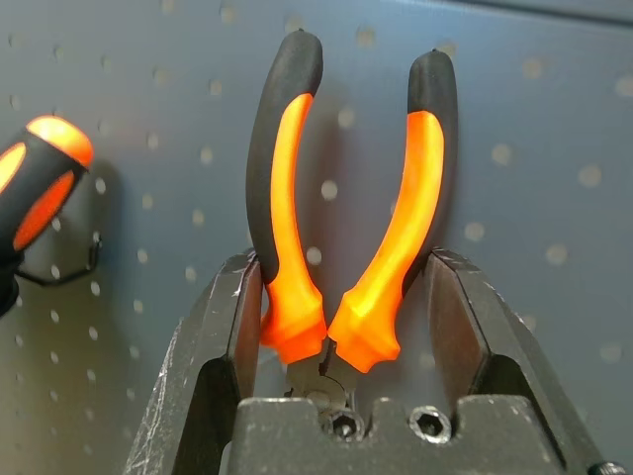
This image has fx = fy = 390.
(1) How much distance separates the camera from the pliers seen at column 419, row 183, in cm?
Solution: It's about 12.2cm away.
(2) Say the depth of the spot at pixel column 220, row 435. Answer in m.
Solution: It's 0.090m away.
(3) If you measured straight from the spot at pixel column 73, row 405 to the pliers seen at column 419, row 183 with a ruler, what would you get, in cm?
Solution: Just about 21.5cm.
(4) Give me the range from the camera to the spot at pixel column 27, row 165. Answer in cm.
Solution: Roughly 13.5cm.
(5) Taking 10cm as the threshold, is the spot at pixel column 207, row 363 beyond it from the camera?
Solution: No.
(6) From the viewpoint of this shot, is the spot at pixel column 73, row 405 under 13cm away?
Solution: No.
